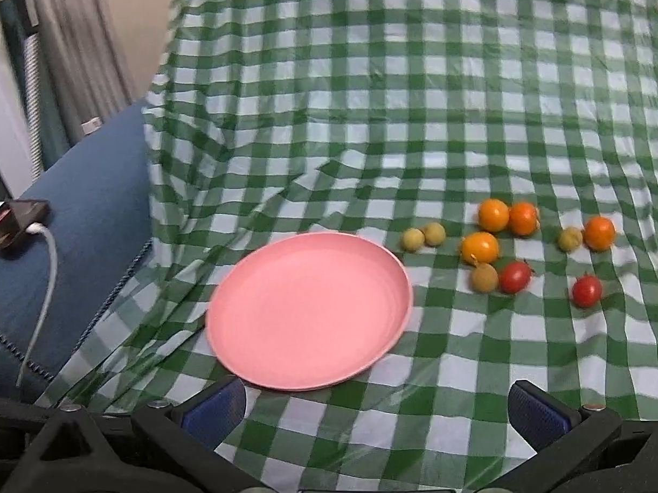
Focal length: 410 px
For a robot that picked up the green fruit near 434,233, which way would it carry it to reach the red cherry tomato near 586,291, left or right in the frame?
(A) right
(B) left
A

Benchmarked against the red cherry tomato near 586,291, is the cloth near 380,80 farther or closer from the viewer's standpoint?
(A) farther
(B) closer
A

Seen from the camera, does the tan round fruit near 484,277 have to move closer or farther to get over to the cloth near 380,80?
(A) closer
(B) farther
B

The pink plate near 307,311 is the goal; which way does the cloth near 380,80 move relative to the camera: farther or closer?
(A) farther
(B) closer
B

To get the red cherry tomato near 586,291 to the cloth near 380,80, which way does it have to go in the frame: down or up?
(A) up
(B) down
A

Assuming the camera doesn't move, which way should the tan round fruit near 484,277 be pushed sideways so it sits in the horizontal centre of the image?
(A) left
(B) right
A

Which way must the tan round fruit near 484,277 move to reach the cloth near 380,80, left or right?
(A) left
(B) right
A

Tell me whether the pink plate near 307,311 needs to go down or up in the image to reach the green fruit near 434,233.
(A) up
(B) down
A

